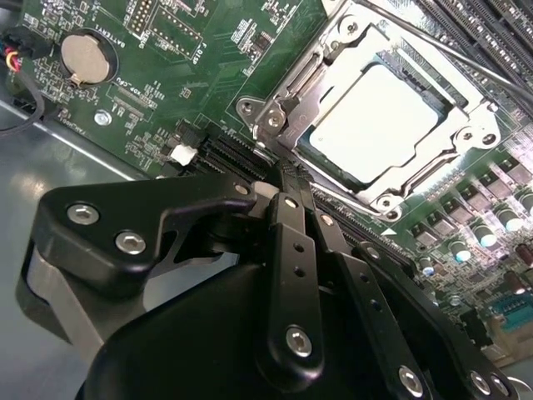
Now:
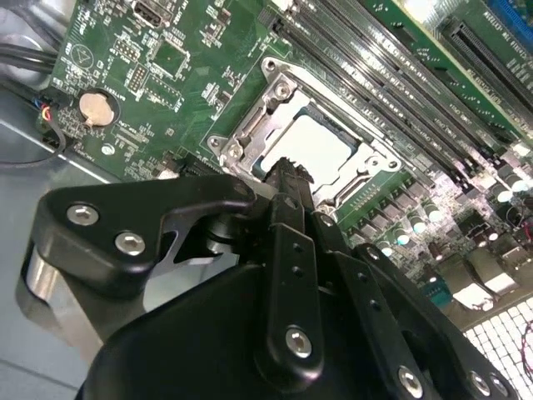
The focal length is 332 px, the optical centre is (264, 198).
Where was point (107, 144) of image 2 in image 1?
[101, 111]
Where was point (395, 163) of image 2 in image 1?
[492, 137]
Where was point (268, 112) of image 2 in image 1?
[326, 62]
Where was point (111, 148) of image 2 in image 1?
[107, 117]
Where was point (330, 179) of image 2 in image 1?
[401, 159]
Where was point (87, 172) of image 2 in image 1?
[76, 148]
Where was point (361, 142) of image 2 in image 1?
[453, 106]
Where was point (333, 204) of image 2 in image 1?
[400, 193]
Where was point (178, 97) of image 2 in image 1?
[198, 42]
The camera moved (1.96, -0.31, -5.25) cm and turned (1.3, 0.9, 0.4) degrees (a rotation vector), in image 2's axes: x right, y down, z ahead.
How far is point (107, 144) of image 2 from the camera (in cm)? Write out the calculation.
Match in image 1: (101, 111)
Lens distortion: small
Corrected for the turn = (101, 111) rotated by (-1.3, -0.9, -0.4) degrees = (95, 120)
Disparity in y = 120 - 144 = -24 px
Pixels from centre = 120 - 198 = -78 px
Depth = (focal length * move down - pixels from centre * move ahead) / disparity = (332 * (-0.31) - (-78) * (-5.25)) / (-24) = (-102.92 - 409.5) / (-24) = -512.42 / (-24) = 21.4 cm
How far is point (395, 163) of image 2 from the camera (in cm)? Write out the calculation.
Match in image 1: (492, 137)
Lens distortion: small
Corrected for the turn = (492, 137) rotated by (-1.3, -0.9, -0.4) degrees = (483, 144)
Disparity in x = 483 - 395 = 88 px
Pixels from centre = 483 - 264 = 219 px
Depth = (focal length * move right - pixels from centre * move ahead) / disparity = (332 * 1.96 - 219 * (-5.25)) / 88 = (650.72 - (-1149.75)) / 88 = 1800.47 / 88 = 20.5 cm
